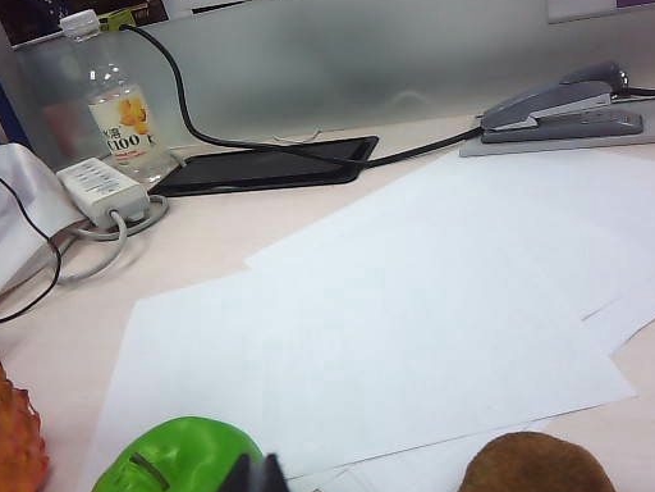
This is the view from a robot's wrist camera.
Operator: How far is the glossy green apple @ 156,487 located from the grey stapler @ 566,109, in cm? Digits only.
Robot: 46
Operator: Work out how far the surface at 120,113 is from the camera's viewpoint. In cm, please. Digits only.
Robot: 67
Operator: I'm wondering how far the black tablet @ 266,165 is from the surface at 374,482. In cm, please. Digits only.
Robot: 44
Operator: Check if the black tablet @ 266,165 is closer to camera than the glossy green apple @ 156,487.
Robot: no
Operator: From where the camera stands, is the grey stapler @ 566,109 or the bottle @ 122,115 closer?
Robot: grey stapler
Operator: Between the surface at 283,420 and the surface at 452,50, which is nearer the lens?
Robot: surface at 283,420
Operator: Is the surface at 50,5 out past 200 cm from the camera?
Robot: no
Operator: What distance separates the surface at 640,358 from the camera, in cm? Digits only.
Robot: 31
